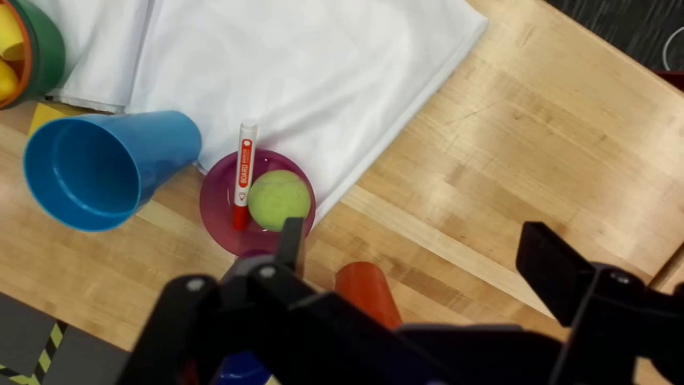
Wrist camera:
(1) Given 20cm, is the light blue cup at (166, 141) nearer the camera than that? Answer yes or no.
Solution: no
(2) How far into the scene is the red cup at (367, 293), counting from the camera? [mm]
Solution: 391
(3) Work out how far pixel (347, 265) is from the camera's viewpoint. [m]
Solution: 0.460
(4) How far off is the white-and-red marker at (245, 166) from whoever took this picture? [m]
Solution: 0.378
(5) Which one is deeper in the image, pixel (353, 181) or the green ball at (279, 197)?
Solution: pixel (353, 181)
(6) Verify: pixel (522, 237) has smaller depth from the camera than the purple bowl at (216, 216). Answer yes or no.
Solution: yes
